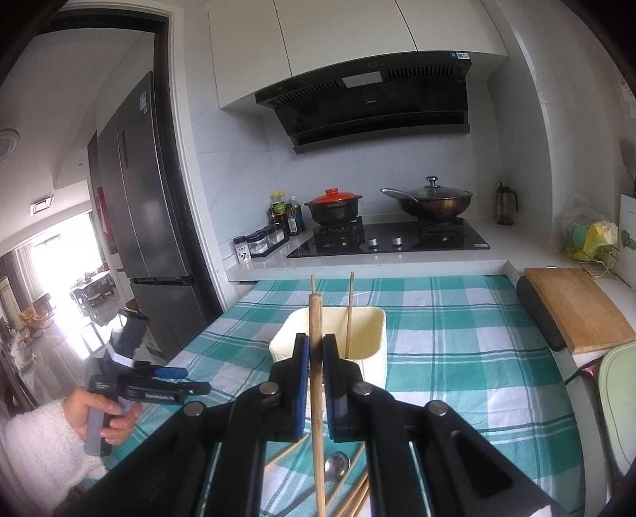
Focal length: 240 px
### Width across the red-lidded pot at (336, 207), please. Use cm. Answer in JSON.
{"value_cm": 20.7}

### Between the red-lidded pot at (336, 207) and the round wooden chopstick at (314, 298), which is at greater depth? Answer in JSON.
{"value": "red-lidded pot"}

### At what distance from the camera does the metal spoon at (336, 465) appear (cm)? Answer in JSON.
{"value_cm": 24.4}

